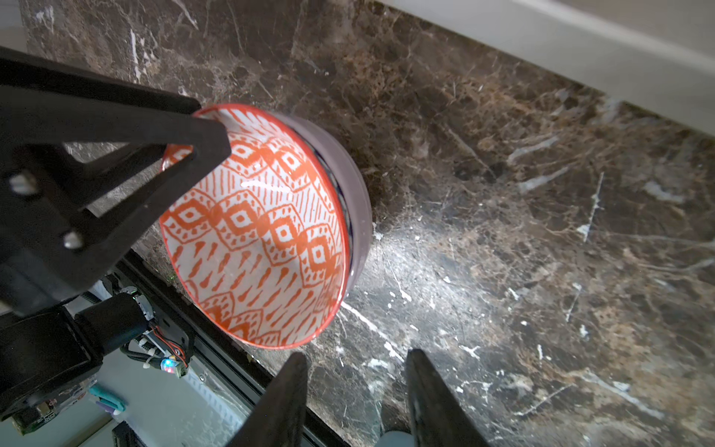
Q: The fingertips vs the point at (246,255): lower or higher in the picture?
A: Lower.
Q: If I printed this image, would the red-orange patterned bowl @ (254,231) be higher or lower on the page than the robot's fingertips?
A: Higher.
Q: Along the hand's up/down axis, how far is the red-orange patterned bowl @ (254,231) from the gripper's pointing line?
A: 0.1 inches up.
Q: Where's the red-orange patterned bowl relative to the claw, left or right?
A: Left.
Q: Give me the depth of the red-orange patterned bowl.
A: 6.9 inches.
